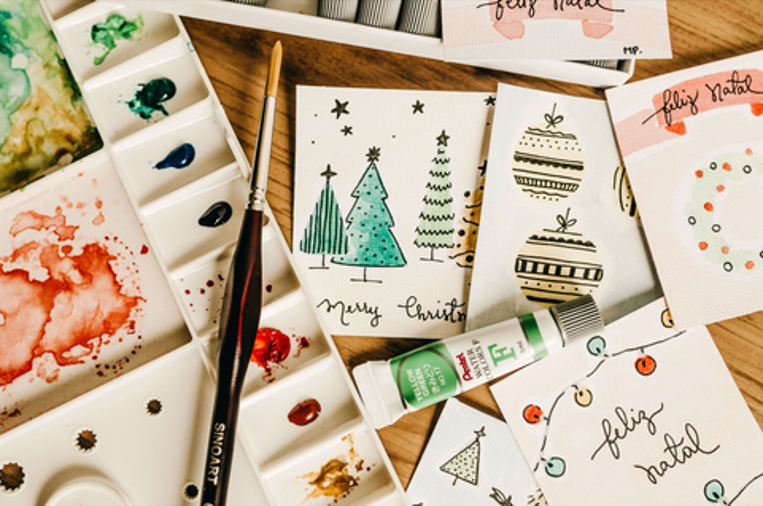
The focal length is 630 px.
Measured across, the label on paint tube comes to 14 mm.
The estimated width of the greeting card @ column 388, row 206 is 69 mm.
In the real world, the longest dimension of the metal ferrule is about 29 mm.
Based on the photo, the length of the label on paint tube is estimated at 46 mm.
